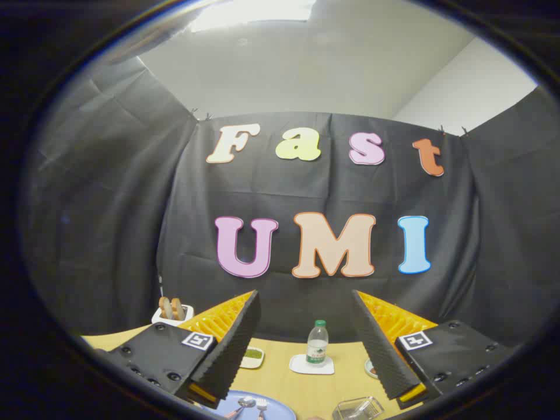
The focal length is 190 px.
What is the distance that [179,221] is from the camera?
88.9 cm

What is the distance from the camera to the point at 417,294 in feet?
1.858

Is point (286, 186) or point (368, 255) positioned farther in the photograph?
point (286, 186)

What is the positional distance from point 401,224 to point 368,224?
15.1 centimetres

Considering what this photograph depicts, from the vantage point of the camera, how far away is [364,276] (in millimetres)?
666

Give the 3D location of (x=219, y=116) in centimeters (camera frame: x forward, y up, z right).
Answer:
(120.4, 77.7, -47.8)

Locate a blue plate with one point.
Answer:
[279, 412]

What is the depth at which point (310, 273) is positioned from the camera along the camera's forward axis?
70.8cm

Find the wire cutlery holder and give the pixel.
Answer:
(359,408)

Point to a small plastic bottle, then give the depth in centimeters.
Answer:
[317,342], 39.9 centimeters

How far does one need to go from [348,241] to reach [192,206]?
769mm

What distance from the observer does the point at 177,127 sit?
104.6cm

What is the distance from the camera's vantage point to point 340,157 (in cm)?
88.9

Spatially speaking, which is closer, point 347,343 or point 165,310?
point 165,310

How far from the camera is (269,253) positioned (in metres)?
0.768

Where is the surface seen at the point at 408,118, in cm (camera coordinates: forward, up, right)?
(171.6, 135.3, 152.2)

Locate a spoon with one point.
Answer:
(244, 403)

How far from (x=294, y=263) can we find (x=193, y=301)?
1.746 feet

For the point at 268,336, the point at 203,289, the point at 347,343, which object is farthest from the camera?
the point at 203,289

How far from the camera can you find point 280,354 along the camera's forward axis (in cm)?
47.3

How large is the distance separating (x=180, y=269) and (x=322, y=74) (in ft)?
8.094

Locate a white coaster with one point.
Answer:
[305,367]
